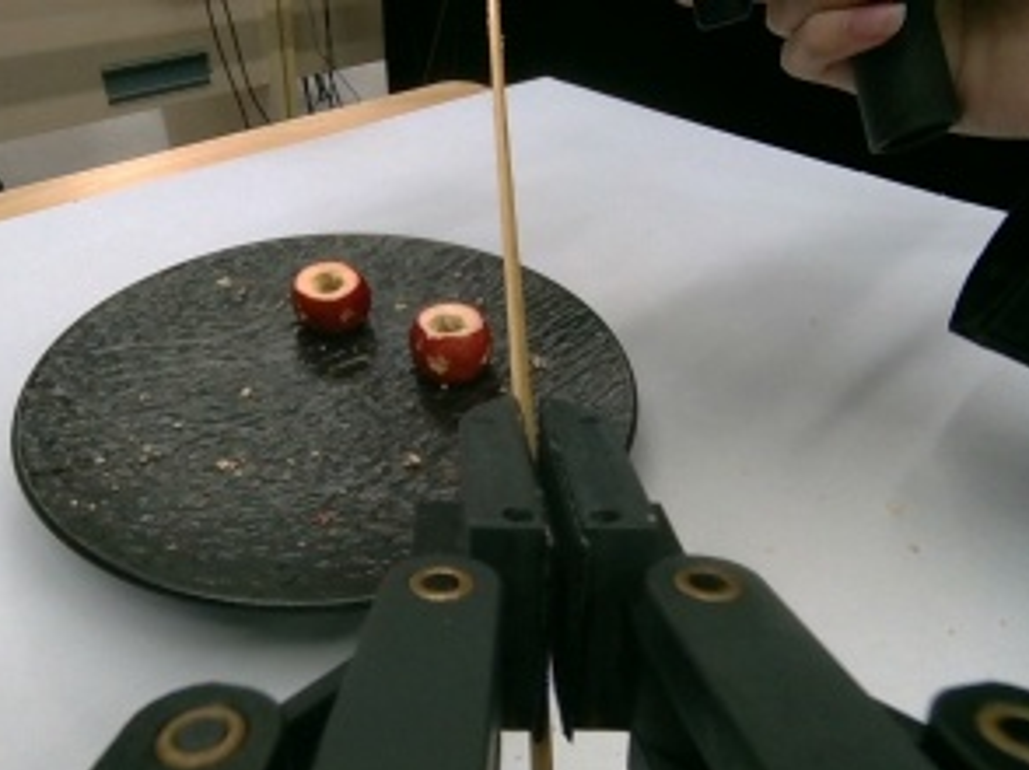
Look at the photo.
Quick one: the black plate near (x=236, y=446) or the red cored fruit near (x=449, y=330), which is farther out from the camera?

red cored fruit

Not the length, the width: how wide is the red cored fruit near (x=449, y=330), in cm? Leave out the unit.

3.0

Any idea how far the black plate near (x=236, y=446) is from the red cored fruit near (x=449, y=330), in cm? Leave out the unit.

9.1

